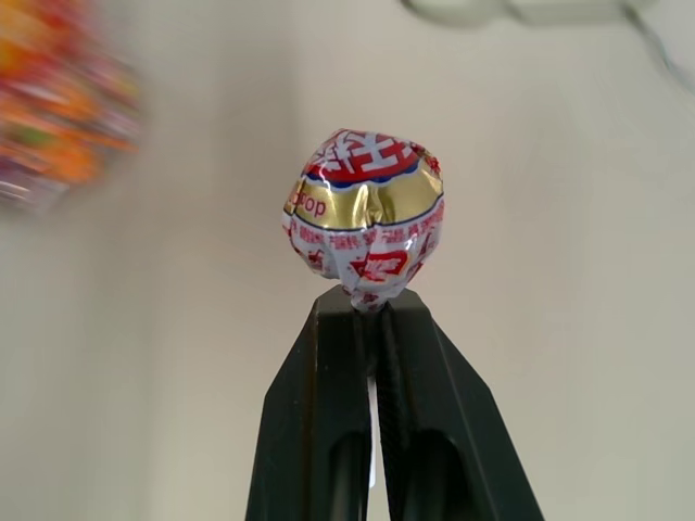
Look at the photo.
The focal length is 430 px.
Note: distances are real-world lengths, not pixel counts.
Prompt: Tell me how far it is between the spot at pixel (364, 268) and the spot at pixel (397, 308). Tell me briefly.
Response: Roughly 12 millimetres in a straight line.

Prompt: Which is further into the scene, the spot at pixel (397, 308) or the spot at pixel (529, 496)? Tell me briefly.
Response: My answer is the spot at pixel (397, 308).

Prompt: Find the distance between the spot at pixel (364, 268) and the camera. Tell me briefly.
Response: The depth is 73 millimetres.

Prompt: Does the spot at pixel (470, 373) sit beyond the 50 millimetres mark from the camera?
Response: Yes.

Prompt: Is distance camera to the spot at pixel (416, 219) smaller than 40 millimetres?
Response: No.

